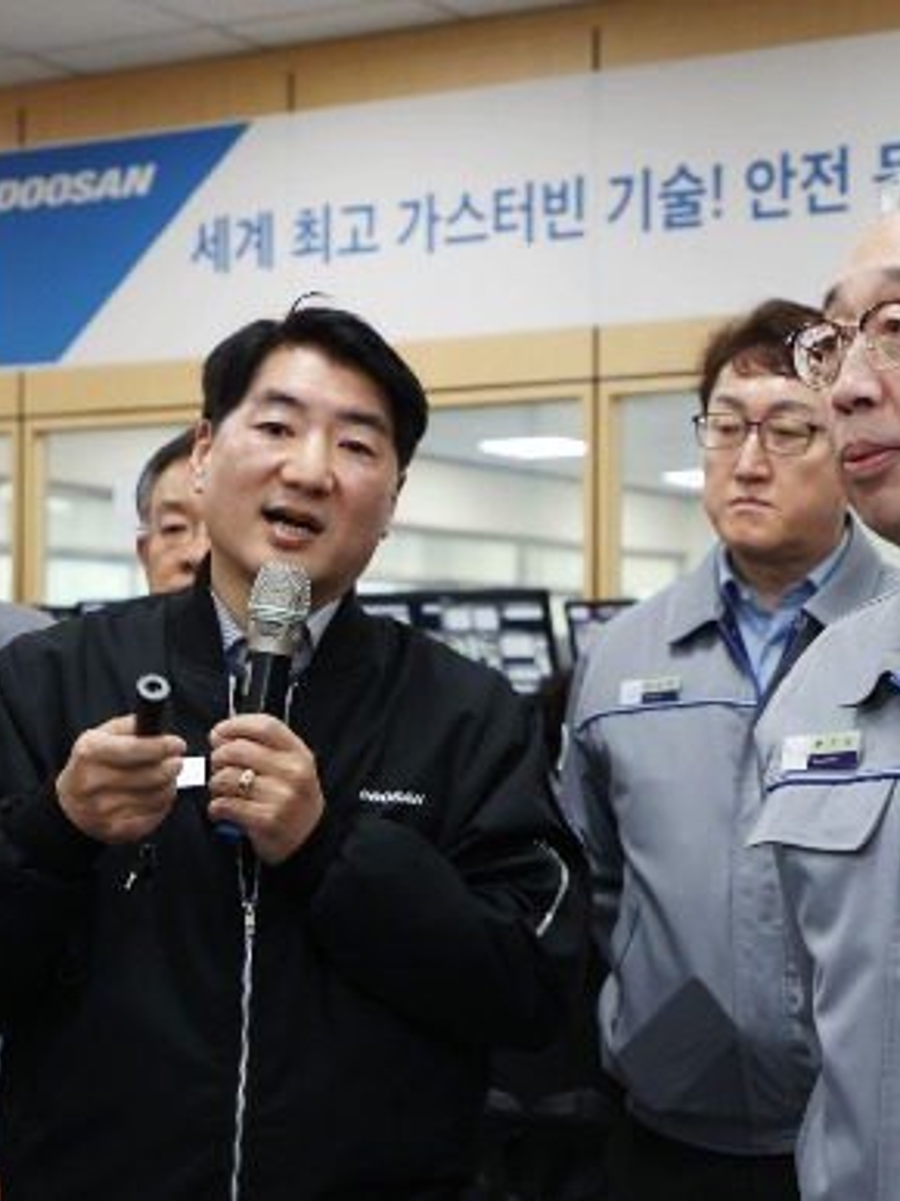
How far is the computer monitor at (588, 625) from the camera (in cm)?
452.0
